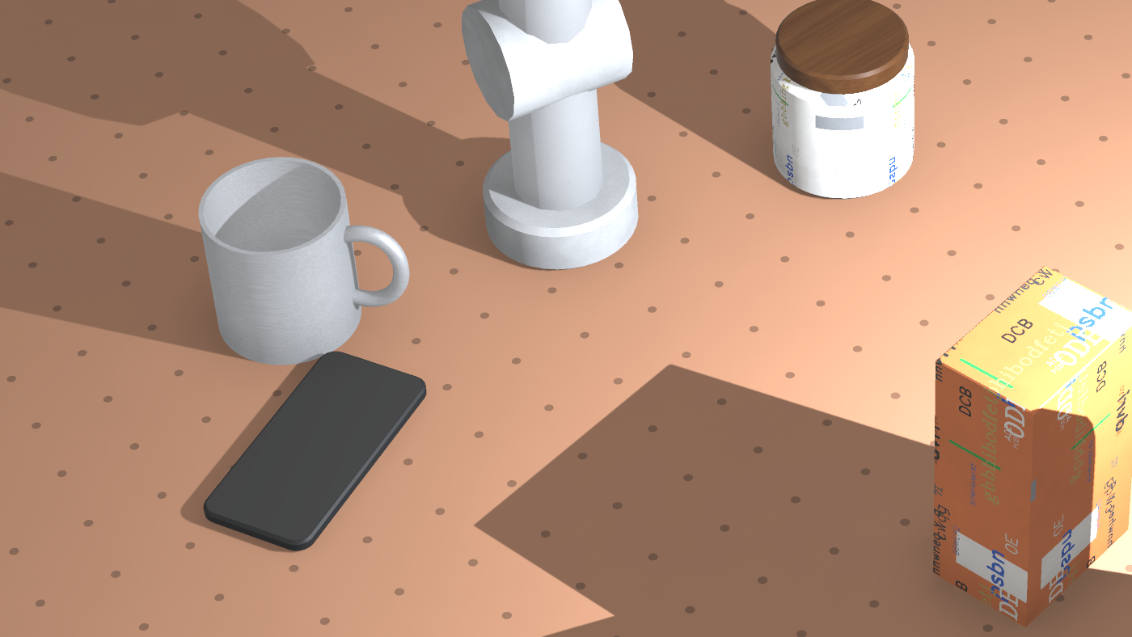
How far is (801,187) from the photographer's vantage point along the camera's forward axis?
221.4 cm

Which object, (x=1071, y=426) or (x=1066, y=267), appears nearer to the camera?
(x=1071, y=426)

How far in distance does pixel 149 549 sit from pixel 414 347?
0.219 metres

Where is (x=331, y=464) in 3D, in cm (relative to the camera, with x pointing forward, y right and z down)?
(206.1, -13.8, 8.6)

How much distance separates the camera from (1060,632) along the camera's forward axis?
1940 millimetres

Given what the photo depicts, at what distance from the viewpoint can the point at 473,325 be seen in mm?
2152

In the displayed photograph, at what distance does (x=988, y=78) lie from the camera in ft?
7.520

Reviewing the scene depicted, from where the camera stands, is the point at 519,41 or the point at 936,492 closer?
the point at 936,492

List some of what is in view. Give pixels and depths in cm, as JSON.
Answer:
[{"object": "phone", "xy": [314, 450], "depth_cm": 207.0}, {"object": "mug", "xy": [296, 282], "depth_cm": 209.3}]

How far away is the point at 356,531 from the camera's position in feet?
6.663

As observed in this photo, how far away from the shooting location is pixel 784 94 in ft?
7.133

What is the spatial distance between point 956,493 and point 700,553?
16.5 centimetres

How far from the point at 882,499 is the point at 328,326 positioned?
359 millimetres

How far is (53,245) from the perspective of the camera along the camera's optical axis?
2.231 meters

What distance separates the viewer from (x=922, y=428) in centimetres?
206.2

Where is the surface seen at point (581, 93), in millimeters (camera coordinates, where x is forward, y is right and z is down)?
(2118, 10, -136)

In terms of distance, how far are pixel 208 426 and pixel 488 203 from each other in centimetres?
23.1
